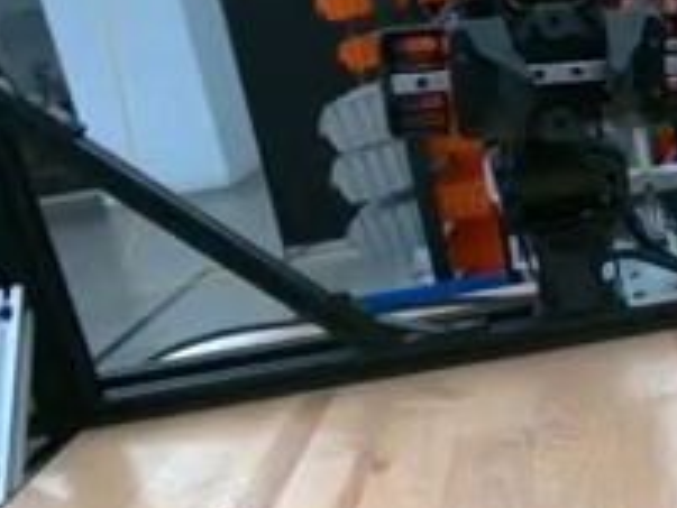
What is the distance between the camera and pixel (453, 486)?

0.572 meters.

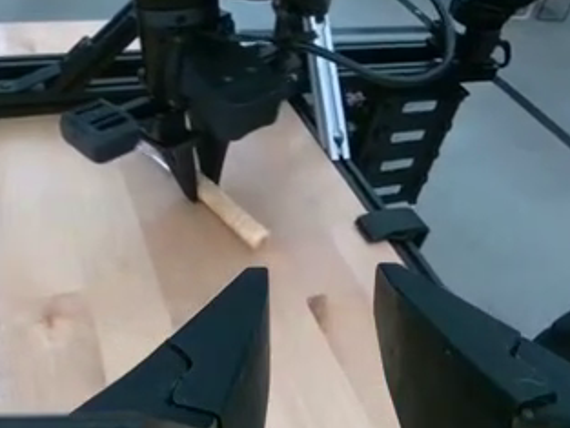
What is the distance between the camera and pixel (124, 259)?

0.408 meters.

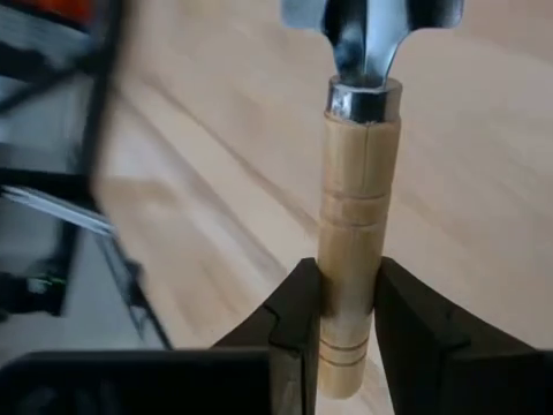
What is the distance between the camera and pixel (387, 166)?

0.084 meters.

